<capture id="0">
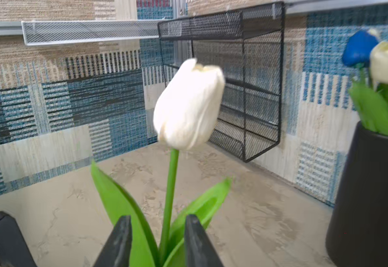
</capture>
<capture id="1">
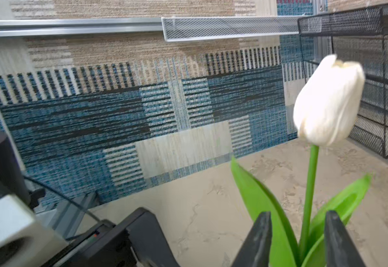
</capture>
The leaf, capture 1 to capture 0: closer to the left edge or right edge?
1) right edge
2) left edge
2
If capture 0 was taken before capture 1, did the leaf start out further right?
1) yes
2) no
2
